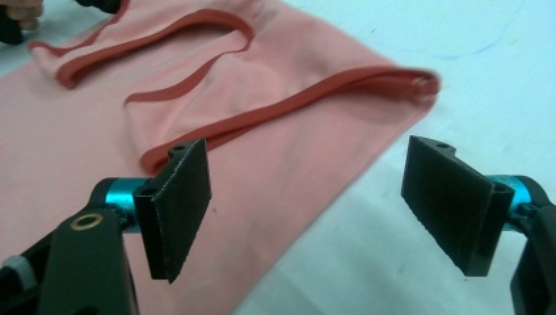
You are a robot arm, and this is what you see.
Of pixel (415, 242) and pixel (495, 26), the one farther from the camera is pixel (495, 26).
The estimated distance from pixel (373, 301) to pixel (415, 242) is 3.0 cm.
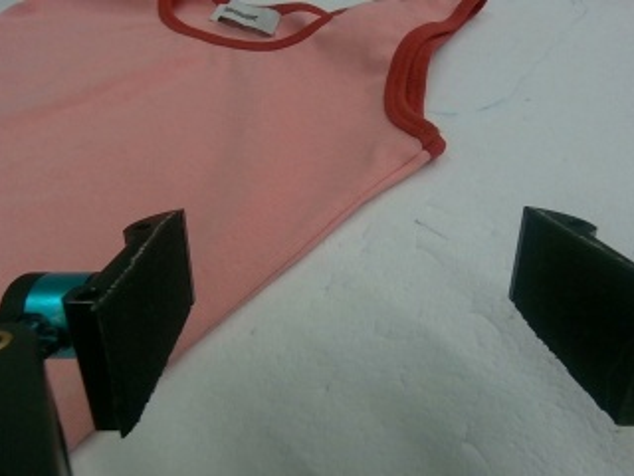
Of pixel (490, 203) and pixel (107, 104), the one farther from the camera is pixel (107, 104).
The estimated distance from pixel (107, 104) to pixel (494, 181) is 19.1 cm.
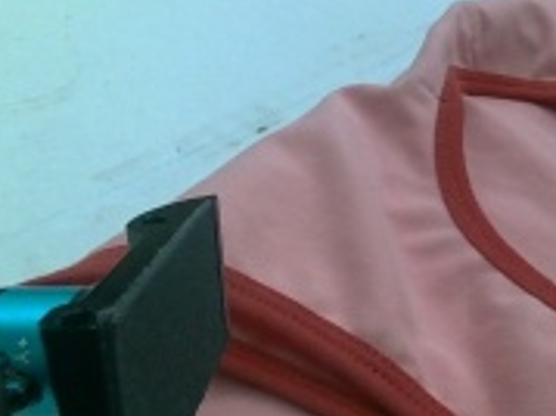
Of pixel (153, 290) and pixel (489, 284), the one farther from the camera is pixel (489, 284).
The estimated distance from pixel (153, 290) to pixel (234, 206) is 11.4 cm.
